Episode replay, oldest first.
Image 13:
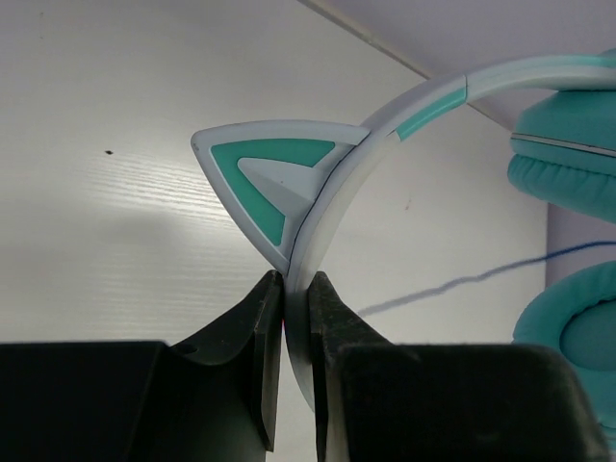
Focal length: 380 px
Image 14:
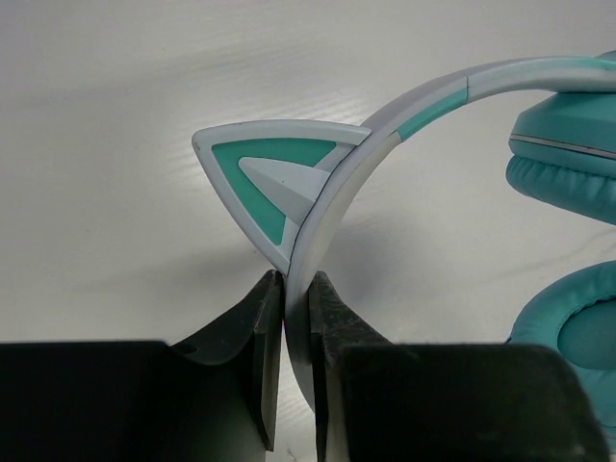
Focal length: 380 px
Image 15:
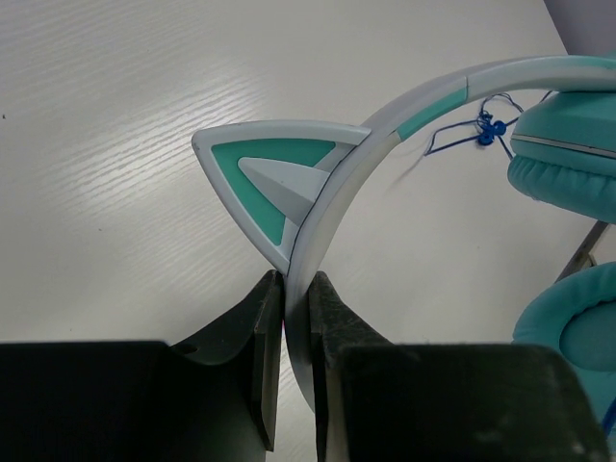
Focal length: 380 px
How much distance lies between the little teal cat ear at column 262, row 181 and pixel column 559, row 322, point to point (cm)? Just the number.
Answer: 14
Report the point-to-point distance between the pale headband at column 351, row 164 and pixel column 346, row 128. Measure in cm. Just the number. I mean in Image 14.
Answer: 1
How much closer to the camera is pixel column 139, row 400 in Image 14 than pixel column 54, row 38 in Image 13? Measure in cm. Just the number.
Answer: 24
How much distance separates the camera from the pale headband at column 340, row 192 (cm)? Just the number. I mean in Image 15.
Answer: 11
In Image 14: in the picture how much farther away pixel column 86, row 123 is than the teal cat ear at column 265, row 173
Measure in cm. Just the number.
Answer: 12
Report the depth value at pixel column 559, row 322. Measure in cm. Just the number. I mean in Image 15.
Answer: 16
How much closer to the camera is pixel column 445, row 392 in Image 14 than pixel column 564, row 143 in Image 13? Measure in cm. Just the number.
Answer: 9
